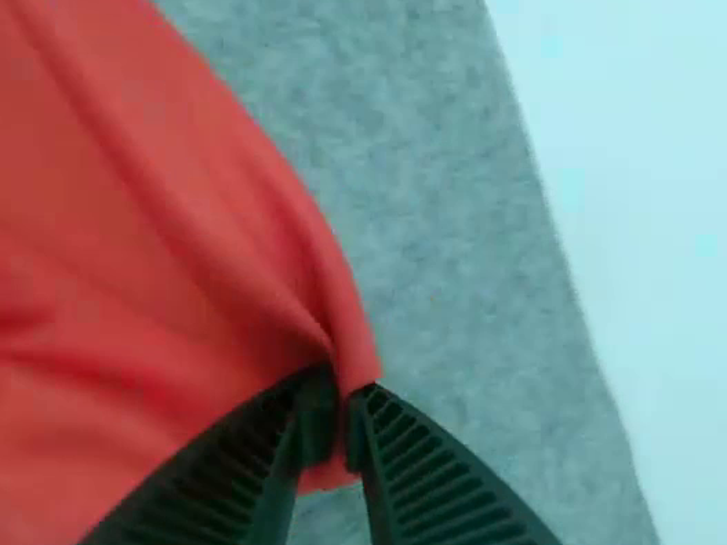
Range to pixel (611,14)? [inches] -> approximately 9.6 in
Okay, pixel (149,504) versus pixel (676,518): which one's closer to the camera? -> pixel (149,504)
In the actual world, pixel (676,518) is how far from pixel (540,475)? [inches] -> approximately 4.0 in
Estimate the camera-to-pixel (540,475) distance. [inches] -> approximately 11.2 in
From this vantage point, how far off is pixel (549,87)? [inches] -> approximately 10.7 in
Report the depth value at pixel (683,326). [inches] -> approximately 11.0 in
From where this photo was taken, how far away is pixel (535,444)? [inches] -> approximately 11.2 in
